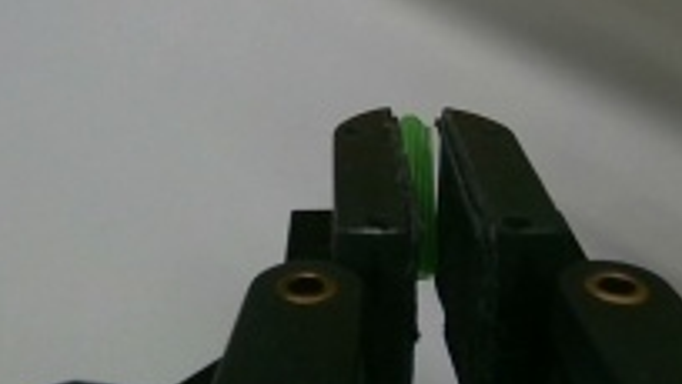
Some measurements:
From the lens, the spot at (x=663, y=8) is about 198mm away.
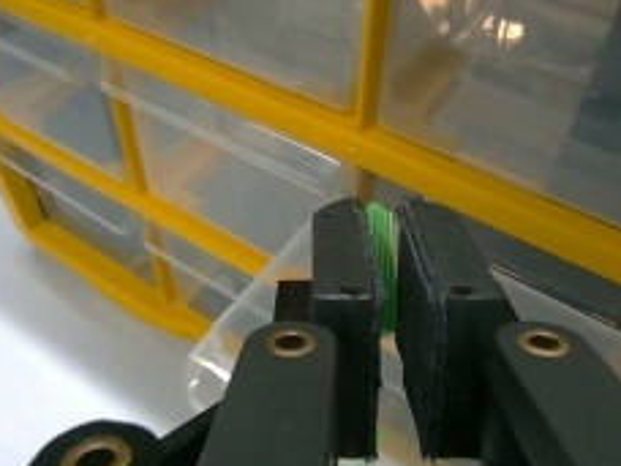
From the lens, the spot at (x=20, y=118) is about 324mm away.
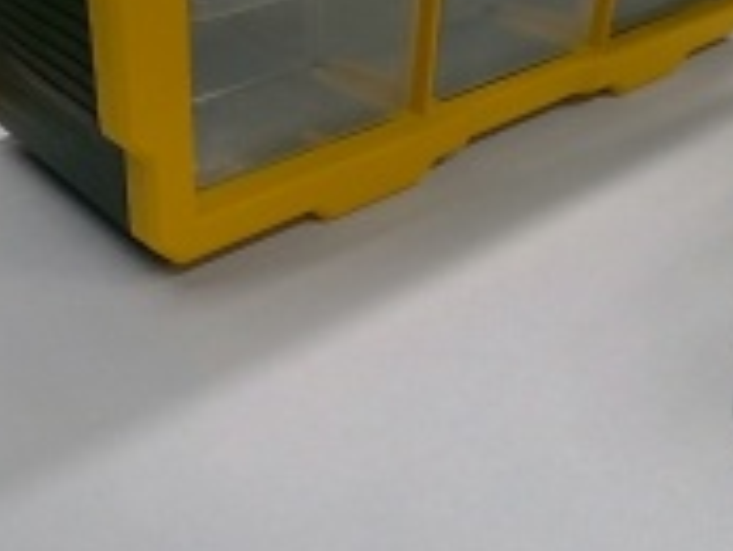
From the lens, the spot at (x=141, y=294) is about 305mm away.
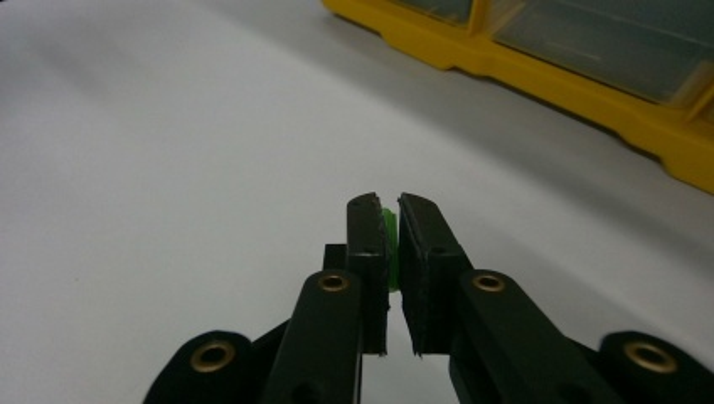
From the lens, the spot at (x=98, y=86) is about 265mm away.
